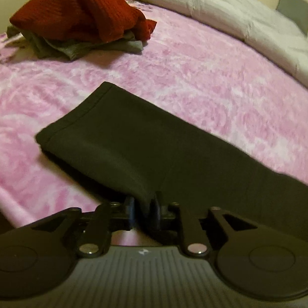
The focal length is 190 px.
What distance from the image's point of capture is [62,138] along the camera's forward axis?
174 millimetres

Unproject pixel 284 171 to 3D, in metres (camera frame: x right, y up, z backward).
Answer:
(0.247, -0.032, -0.285)

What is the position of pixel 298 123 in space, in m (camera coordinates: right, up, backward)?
(0.425, 0.087, -0.413)

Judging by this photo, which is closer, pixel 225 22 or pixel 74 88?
pixel 74 88

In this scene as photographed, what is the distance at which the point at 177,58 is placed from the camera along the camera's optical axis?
399mm

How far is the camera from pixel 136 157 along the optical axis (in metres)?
0.19

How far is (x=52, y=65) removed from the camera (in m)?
0.28

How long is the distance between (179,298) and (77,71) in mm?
333

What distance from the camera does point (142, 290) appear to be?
0.04 metres

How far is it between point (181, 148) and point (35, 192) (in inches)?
6.45

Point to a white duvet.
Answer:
(246, 25)

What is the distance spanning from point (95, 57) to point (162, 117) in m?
0.22

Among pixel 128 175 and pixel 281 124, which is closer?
pixel 128 175

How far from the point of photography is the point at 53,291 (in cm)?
3.6

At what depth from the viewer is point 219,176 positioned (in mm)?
202

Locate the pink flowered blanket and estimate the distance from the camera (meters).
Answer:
(196, 75), 0.373 meters

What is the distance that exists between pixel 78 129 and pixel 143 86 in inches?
6.17

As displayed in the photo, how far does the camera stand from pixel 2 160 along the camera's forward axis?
159mm

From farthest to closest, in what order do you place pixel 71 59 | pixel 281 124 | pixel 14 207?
pixel 281 124, pixel 71 59, pixel 14 207
